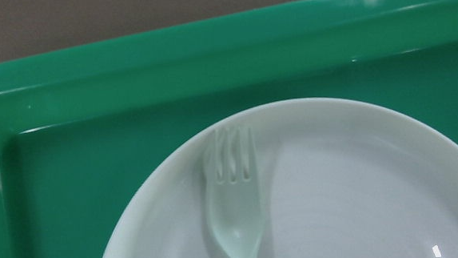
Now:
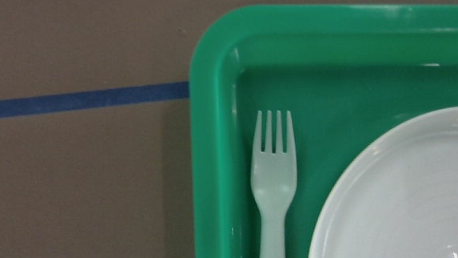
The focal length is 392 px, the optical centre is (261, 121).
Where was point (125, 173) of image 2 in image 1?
out of view
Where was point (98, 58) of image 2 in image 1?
out of view
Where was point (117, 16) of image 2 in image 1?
out of view
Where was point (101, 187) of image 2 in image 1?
out of view
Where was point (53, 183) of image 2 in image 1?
out of view
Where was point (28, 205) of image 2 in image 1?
out of view
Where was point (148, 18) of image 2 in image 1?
out of view
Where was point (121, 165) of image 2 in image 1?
out of view
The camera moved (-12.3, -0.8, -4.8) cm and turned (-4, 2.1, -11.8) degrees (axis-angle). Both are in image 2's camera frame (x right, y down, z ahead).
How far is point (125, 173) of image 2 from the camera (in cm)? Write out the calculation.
Same point in image 1: out of view, so can't triangulate
Estimated depth ≈ 24.0 cm
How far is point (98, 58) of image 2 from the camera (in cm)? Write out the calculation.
Same point in image 1: out of view, so can't triangulate
Estimated depth ≈ 23.8 cm
